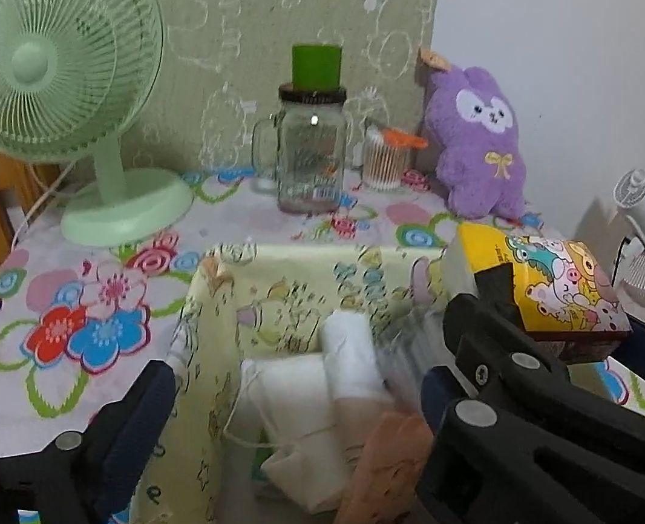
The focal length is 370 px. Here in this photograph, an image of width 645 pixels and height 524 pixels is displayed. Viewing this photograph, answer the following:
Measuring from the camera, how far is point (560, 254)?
0.12 meters

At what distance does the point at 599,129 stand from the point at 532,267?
0.69m

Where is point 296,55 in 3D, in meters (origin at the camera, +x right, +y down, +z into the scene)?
(-0.023, -0.204, 0.328)

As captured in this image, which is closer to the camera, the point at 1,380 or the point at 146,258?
the point at 1,380

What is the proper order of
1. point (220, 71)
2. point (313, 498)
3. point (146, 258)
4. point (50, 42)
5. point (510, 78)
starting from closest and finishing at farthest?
point (313, 498) < point (50, 42) < point (146, 258) < point (220, 71) < point (510, 78)

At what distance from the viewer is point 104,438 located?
0.06 metres

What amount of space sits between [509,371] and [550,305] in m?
0.06

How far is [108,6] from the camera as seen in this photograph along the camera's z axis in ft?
0.64

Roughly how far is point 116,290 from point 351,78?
1.292 feet

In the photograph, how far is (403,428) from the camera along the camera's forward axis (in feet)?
0.42

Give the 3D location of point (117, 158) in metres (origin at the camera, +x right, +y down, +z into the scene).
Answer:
(-0.231, -0.119, 0.364)

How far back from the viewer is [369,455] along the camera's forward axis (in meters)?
0.12

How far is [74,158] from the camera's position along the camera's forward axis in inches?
11.01

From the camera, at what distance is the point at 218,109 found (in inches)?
18.15

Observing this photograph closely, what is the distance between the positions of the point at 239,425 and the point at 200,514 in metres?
0.08

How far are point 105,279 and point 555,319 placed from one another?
345mm

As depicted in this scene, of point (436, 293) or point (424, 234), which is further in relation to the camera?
point (424, 234)

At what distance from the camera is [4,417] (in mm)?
177

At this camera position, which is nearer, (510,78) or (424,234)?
(424,234)

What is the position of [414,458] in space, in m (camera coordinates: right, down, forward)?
(0.037, 0.076, 0.128)

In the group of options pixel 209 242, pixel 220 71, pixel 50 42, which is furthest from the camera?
pixel 220 71

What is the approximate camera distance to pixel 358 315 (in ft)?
0.69

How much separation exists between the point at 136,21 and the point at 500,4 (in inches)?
19.27
